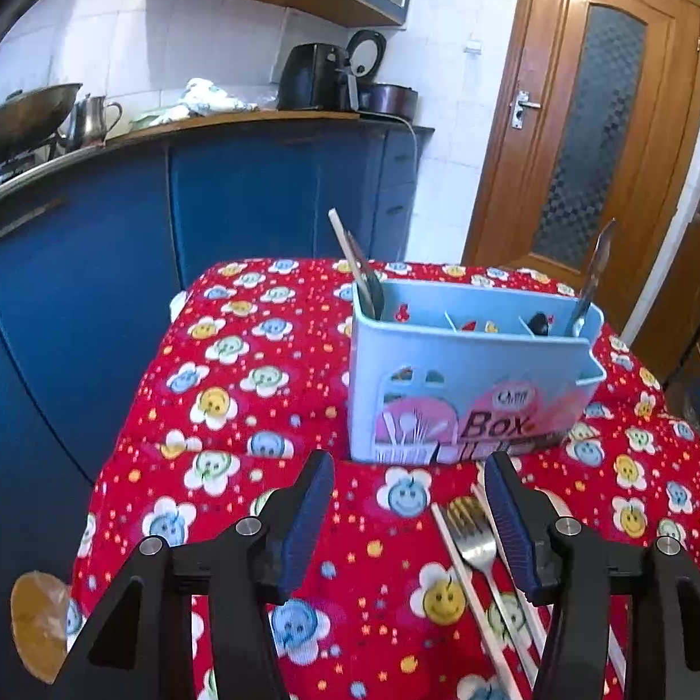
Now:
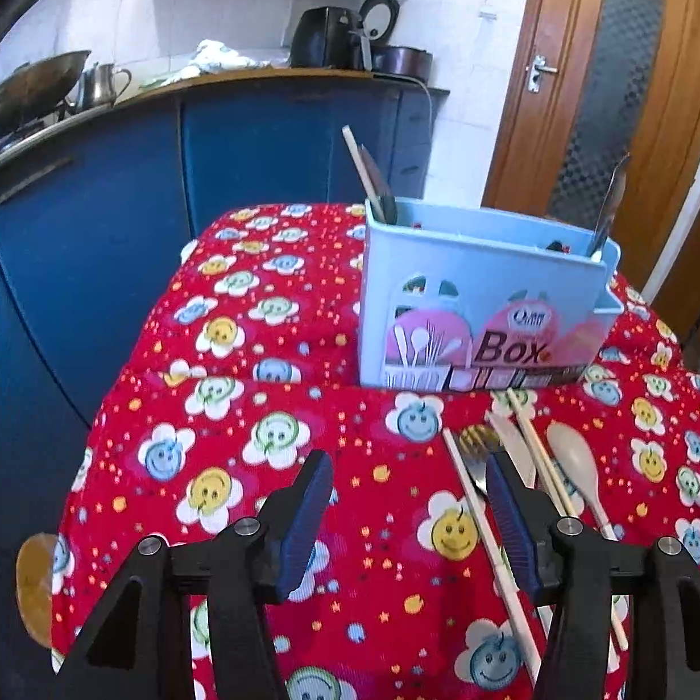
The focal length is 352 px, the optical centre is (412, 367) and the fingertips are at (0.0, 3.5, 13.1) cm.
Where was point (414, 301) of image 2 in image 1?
[401, 389]
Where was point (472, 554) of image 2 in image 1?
[460, 618]
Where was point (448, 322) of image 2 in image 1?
[435, 408]
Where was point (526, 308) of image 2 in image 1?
[510, 389]
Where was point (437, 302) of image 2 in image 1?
[423, 389]
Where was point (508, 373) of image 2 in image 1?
[493, 445]
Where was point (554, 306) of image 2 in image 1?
[536, 384]
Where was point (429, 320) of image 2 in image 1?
[416, 407]
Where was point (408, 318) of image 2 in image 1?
[395, 405]
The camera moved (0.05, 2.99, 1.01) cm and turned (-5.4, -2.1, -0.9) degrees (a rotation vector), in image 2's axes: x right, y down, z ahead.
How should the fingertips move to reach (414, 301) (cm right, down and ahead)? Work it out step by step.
Same point in image 1: (401, 389)
Lens distortion: small
Without the rotation = (401, 389) rotated by (5.4, 2.1, 0.9) degrees = (414, 356)
Shift in y = 356 - 301 = 55 px
Pixels from centre = 356 - 367 = -11 px
Depth = (focal length × move down - pixels from centre × move ahead) / shift = (352 × 2.99 - (-11) × 1.01) / 55 = (1052.48 - (-11.11)) / 55 = 1063.59 / 55 = 19.3 cm
Right of the camera = (x - centre x) × depth / focal length = (414 - 412) × 19.3 / 352 = 0.1 cm
Down from the camera = (y - centre y) × depth / focal length = (301 - 367) × 19.3 / 352 = -3.6 cm
Offset = (right, down, depth) - fingertips = (0.1, -3.6, 19.3) - (0.0, 3.5, 13.1) = (0.1, -7.1, 6.2) cm
Between the fingers? no
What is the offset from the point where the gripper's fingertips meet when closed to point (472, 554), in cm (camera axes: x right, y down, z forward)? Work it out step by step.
Same point in image 1: (460, 618)
Lens distortion: too large to triangulate
Depth ≈ 16.1 cm
Right of the camera ≈ 3.1 cm
Down from the camera ≈ 9.6 cm
Offset = (right, down, depth) - fingertips = (3.1, 9.6, 16.1) - (0.0, 3.5, 13.1) = (3.1, 6.1, 3.0) cm
Between the fingers? no
